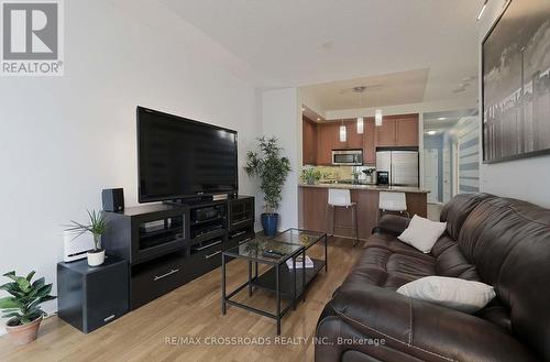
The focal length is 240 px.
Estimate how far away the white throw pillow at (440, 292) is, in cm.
97.6
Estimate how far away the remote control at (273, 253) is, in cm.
201.8
